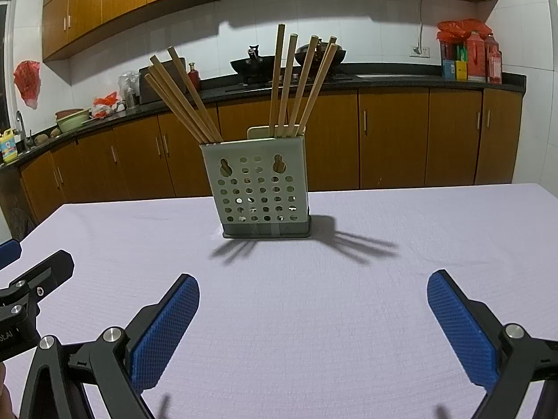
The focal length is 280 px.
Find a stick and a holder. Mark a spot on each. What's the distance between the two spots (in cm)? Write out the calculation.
Stick: pixel (281, 131), depth ≈ 31.8 cm
Holder: pixel (258, 174), depth ≈ 34.6 cm
Gap across the image ≈ 5.7 cm
Depth gap = 34.6 − 31.8 = 2.8 cm
Straight-line distance = √(gap across the image² + depth gap²) = √(5.7² + 2.8²) = 6.4 cm
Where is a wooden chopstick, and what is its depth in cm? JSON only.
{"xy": [211, 123], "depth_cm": 31.2}
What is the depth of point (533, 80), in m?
1.241
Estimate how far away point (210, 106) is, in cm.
139.1
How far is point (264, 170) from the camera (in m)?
0.343
